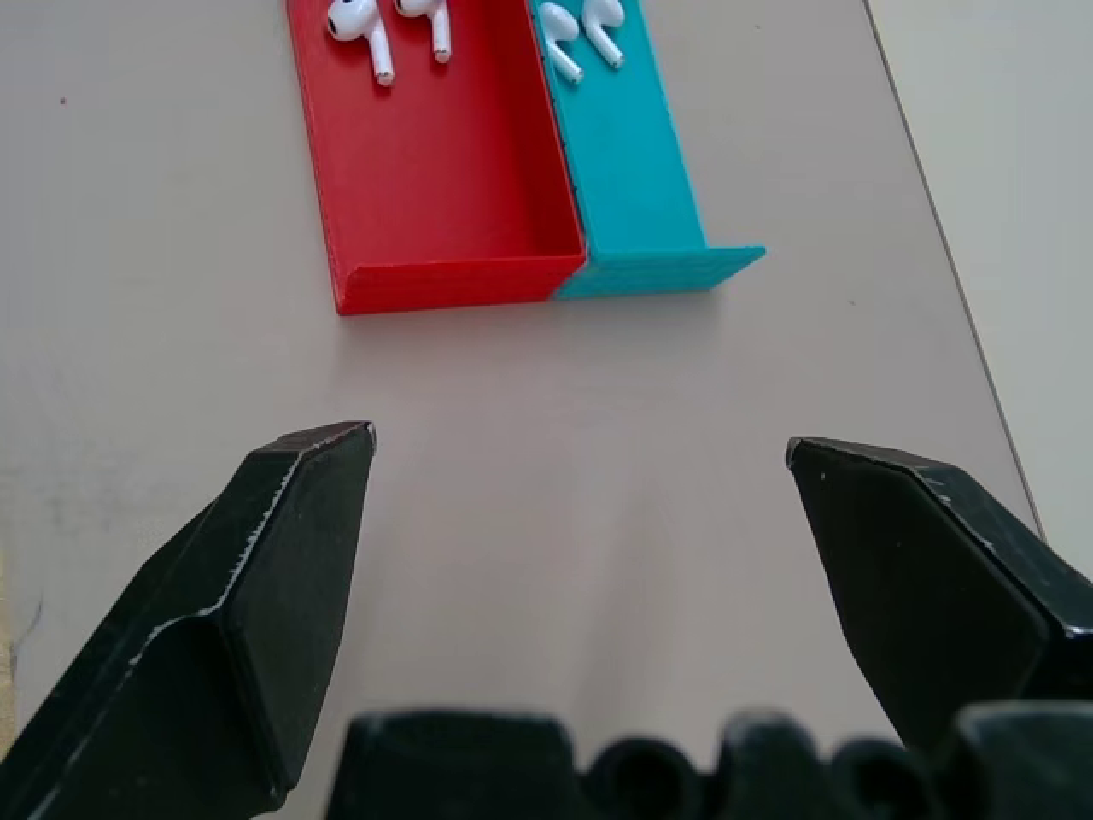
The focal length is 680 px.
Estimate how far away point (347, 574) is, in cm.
9.0
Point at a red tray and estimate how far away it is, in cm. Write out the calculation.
Position in the image: (441, 178)
Endpoints: (315, 166), (556, 127)
Size in pixels = √((556 - 315)² + (166 - 127)²) = 244 px
Actual size ≈ 7.8 cm
Distance from the camera = focal length × actual size / size in pixels = 680 × 7.8 / 244 = 21.7 cm
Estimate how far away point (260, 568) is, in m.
0.062
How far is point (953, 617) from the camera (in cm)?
6.7
